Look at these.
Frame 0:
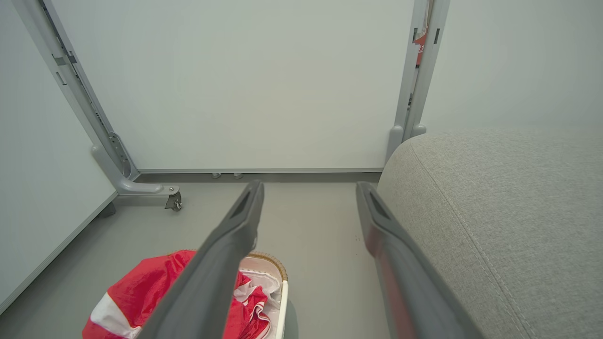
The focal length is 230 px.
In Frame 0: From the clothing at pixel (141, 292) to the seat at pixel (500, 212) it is 53.7 cm.
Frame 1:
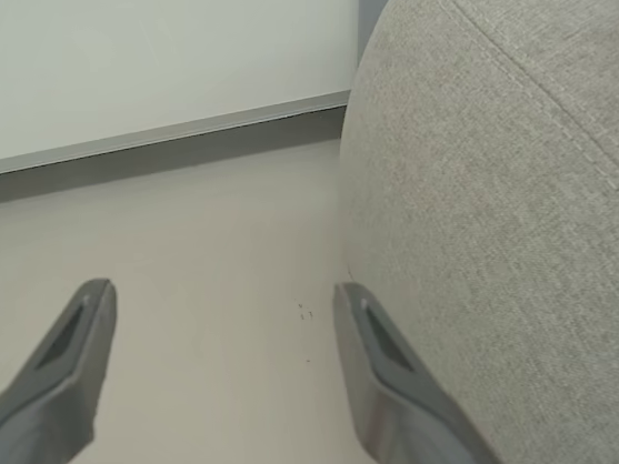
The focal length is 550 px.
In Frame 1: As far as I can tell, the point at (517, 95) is 22.6 cm from the camera.
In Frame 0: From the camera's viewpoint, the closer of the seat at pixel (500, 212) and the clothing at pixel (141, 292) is the seat.
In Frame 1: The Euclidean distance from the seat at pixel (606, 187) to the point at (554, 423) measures 7.6 cm.
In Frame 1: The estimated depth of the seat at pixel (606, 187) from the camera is 18.9 cm.
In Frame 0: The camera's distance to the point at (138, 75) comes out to 67.6 cm.
